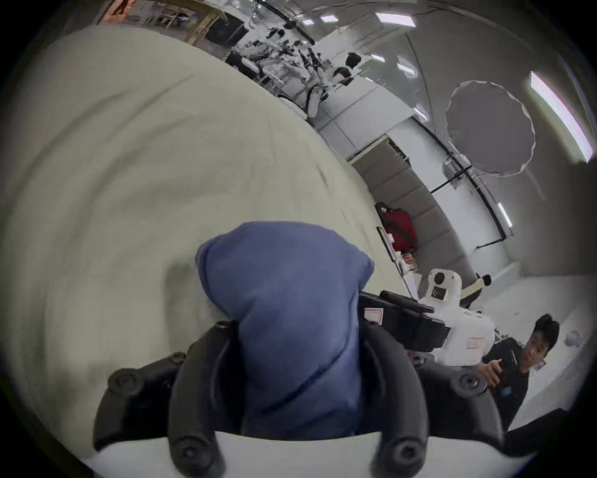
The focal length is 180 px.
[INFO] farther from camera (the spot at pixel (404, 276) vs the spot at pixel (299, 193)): the spot at pixel (404, 276)
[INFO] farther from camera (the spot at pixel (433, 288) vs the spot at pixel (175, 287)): the spot at pixel (433, 288)
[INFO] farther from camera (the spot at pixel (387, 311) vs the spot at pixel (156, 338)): the spot at pixel (387, 311)
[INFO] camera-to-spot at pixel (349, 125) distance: 2.632 m
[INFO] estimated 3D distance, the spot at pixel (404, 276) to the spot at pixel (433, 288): 0.589 m
